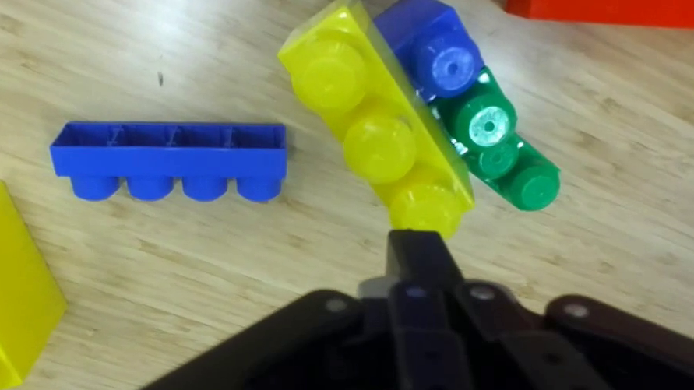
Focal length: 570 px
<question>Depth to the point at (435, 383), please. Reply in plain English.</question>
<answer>It's about 91 millimetres away.</answer>
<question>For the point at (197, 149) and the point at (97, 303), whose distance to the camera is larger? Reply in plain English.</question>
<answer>The point at (97, 303) is more distant.</answer>
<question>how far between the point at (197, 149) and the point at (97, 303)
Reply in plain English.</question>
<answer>It comes to 154 millimetres.</answer>
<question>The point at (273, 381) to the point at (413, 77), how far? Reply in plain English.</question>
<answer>Roughly 176 millimetres.</answer>
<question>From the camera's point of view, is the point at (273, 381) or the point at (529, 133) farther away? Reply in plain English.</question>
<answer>Looks like the point at (529, 133).</answer>
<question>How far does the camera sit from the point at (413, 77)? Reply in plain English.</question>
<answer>About 248 millimetres from the camera.</answer>
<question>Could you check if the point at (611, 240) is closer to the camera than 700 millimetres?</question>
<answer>yes</answer>
